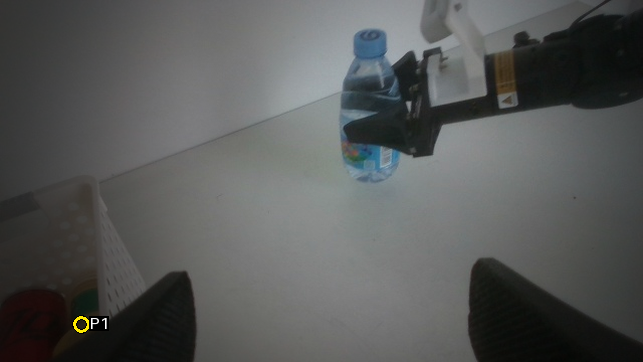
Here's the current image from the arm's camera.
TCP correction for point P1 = Left 0.202 meters; down 0.178 meters
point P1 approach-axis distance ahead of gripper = 0.211 meters
